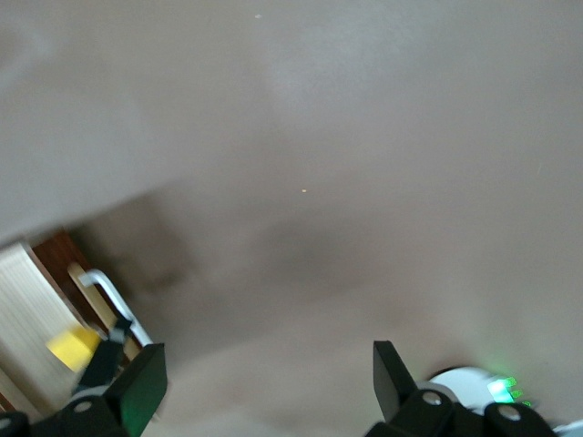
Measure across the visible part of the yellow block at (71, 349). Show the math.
Actual span ≈ 6.2 cm
Endpoints: (61, 360), (91, 330)
Span in pixels = √((91 − 61)² + (360 − 330)²) = 42 px
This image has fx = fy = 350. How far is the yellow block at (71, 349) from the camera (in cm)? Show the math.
Depth = focal length × actual span / span in pixels = 350 × 6.2 / 42 = 51.7 cm
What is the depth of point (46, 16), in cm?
53.2
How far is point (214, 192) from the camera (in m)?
0.615
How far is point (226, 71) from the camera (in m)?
0.549
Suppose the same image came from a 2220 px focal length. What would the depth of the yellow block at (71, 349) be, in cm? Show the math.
Depth = focal length × actual span / span in pixels = 2220 × 6.2 / 42 = 327.7 cm
